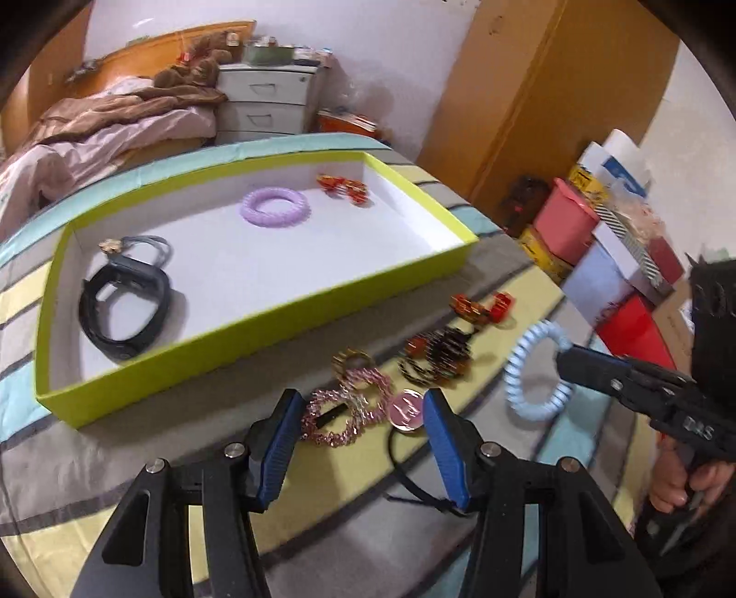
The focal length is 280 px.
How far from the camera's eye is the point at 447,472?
8.0cm

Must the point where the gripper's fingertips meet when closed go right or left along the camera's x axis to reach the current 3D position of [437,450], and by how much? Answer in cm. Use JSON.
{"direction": "right", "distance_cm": 2.7}

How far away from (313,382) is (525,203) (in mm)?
966

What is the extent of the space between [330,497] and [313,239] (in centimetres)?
16.1

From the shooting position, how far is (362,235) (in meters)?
0.21

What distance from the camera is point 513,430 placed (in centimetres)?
14.0

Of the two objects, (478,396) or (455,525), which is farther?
(478,396)

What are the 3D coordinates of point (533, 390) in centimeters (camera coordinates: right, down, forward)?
(11.4, 4.6, 16.2)

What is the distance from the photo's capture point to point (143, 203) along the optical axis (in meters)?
0.15

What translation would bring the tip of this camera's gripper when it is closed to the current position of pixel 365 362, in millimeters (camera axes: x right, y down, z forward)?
(0, -14, 14)

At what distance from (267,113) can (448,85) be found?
0.92 m

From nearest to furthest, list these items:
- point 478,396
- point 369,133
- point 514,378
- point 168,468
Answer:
point 168,468 < point 514,378 < point 478,396 < point 369,133

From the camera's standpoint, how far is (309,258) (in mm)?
179

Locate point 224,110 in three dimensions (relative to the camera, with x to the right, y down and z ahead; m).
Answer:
(-0.566, -0.849, 0.791)

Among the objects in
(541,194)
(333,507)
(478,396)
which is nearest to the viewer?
(333,507)

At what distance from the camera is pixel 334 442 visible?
0.12 m

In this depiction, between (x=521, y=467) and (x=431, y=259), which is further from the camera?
(x=431, y=259)

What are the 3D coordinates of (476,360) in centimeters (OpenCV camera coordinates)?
(6.9, 2.4, 16.6)

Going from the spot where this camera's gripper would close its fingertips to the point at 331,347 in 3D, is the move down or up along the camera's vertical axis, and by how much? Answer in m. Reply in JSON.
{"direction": "up", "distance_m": 0.021}

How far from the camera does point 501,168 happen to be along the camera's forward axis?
2.392ft

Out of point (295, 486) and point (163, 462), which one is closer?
point (163, 462)

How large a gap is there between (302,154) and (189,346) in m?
0.20

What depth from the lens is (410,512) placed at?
10.4cm

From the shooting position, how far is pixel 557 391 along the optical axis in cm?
13.4

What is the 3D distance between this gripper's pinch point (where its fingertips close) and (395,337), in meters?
0.04

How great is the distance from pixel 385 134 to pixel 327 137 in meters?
1.22

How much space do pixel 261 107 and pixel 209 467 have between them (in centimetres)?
121.5
